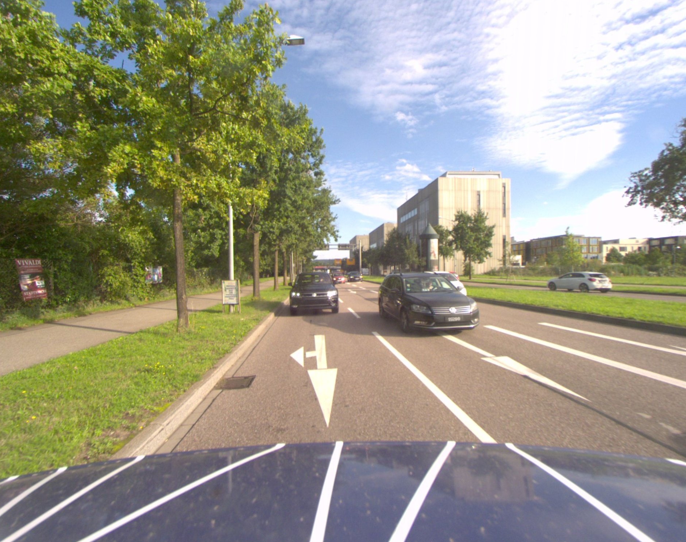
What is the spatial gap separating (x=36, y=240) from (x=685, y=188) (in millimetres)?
31363

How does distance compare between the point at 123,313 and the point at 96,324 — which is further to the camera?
the point at 123,313

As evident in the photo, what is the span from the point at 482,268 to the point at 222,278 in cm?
6692

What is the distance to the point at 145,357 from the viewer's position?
619 centimetres

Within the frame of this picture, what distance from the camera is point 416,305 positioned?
8.75 m

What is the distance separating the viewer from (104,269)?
12633 mm

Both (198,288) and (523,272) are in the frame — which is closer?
(198,288)

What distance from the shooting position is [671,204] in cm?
2173

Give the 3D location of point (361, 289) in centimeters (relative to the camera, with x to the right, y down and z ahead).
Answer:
(168, 170, 2932)

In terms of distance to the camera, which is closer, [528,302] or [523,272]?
[528,302]

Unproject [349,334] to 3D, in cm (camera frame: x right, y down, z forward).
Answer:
(18, 174, 896)

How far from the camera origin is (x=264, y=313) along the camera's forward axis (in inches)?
501

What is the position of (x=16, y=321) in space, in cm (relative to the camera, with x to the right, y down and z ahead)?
(-881, 138, 883)

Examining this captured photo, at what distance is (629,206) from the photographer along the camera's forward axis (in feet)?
74.0

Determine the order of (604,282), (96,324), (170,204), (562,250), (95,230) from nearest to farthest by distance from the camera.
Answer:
(170,204) < (96,324) < (95,230) < (604,282) < (562,250)

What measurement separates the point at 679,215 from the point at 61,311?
34.8 m

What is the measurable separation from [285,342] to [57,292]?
8006 mm

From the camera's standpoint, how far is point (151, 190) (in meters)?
5.50

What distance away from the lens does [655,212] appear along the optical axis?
21939 millimetres

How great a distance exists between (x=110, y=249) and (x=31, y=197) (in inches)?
195

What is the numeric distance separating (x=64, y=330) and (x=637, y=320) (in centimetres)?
1518

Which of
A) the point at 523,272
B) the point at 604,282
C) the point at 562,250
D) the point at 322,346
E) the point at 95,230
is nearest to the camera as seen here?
the point at 322,346

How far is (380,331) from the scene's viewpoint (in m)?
9.29
